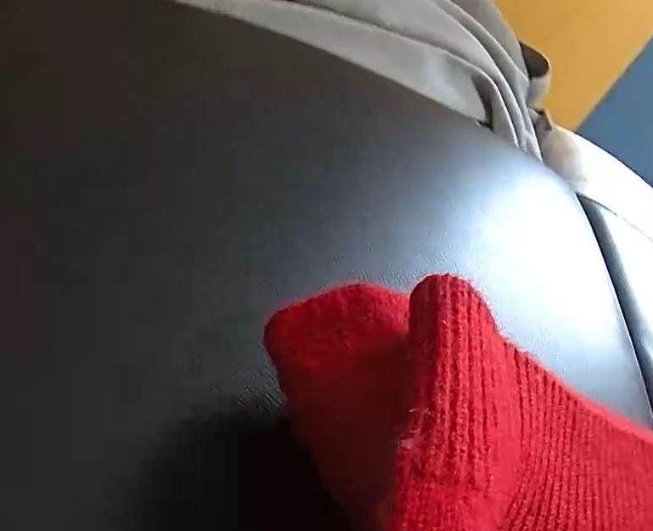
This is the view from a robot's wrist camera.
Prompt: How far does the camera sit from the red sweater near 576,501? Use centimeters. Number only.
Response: 17.2

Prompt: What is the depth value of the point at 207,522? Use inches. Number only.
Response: 5.6

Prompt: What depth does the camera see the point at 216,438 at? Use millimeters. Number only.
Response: 161

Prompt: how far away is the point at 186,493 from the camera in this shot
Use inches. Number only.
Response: 5.7

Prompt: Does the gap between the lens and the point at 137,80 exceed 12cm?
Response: yes

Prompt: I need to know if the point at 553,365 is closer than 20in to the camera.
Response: yes

